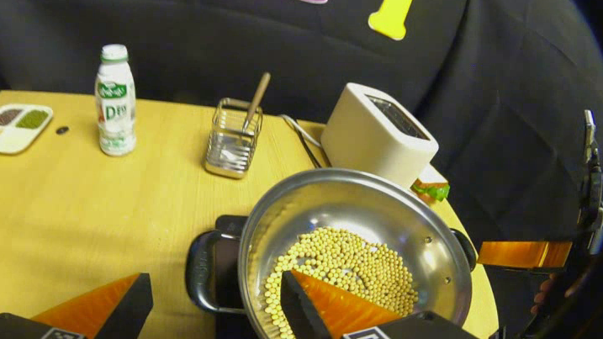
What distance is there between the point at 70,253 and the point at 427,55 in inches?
44.84

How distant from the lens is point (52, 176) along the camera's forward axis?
0.276m

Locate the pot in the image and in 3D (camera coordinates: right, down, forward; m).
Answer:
(352, 259), at (0.071, 0.126, 0.321)

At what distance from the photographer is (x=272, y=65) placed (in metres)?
0.662

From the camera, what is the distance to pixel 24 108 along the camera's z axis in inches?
12.51

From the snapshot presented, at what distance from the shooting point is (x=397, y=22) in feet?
2.323

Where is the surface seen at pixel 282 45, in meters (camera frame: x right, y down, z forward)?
(-0.030, -0.361, 0.634)

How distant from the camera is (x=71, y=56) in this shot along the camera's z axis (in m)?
0.414

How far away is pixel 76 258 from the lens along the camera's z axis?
0.214 meters

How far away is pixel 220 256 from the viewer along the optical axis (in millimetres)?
250

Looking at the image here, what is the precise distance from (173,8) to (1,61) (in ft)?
1.632

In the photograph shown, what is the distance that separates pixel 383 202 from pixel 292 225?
132 mm

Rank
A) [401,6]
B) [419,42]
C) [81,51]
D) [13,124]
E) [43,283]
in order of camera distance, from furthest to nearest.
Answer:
[419,42], [401,6], [81,51], [13,124], [43,283]

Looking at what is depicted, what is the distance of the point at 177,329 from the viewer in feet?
0.694

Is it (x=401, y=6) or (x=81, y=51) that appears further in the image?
(x=401, y=6)

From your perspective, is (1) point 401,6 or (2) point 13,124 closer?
(2) point 13,124

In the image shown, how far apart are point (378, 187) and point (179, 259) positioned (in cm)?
26.9

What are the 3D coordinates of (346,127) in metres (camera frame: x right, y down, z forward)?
(0.090, -0.090, 0.518)
